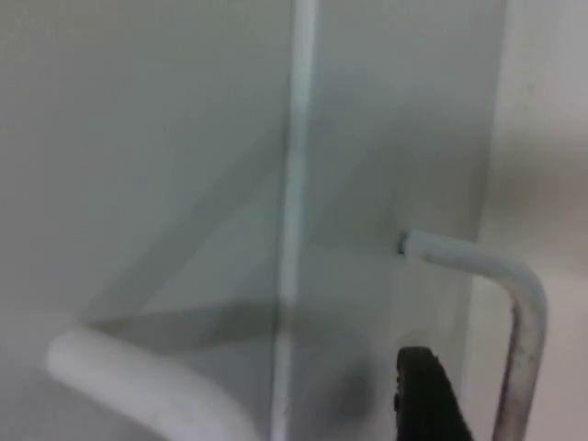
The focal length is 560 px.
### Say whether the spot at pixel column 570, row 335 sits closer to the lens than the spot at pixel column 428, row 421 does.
No

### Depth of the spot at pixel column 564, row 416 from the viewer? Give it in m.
0.150m or so.

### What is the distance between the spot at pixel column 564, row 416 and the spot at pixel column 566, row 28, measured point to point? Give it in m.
0.098m or so.

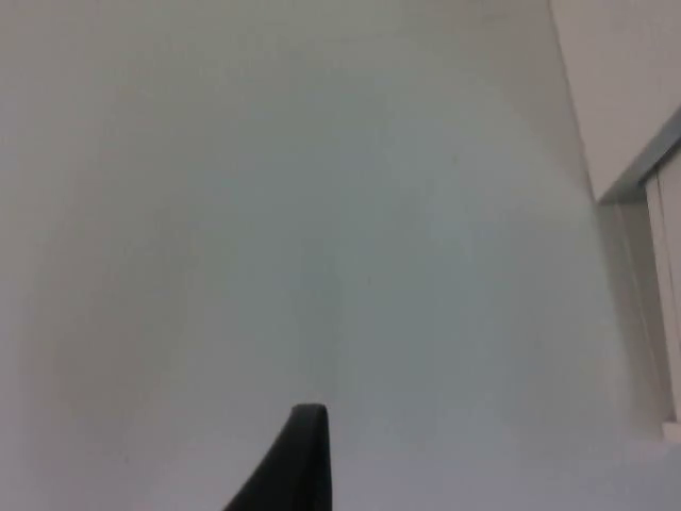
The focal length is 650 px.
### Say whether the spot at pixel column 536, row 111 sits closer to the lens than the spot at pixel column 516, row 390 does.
No

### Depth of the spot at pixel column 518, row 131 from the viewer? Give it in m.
0.445m or so.

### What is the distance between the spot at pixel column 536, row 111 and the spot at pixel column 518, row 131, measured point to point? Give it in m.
0.021m or so.

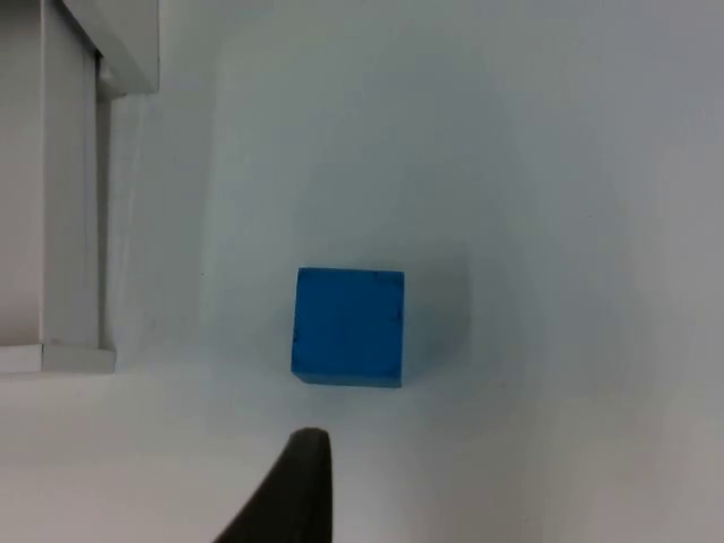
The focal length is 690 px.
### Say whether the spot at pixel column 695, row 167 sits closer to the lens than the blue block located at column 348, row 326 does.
No

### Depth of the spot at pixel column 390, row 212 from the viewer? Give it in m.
0.380m or so.

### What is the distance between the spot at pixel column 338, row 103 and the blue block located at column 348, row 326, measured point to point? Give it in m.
0.153m or so.

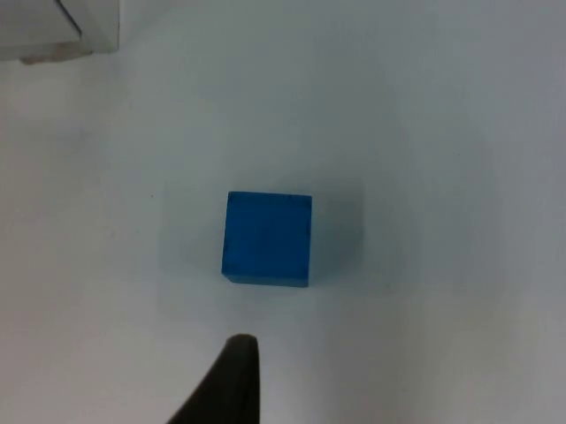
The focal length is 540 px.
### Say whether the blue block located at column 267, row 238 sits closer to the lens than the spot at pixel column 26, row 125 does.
Yes

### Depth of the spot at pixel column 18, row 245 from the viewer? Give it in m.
0.370m or so.

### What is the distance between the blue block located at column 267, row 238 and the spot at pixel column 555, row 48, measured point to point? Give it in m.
0.254m or so.

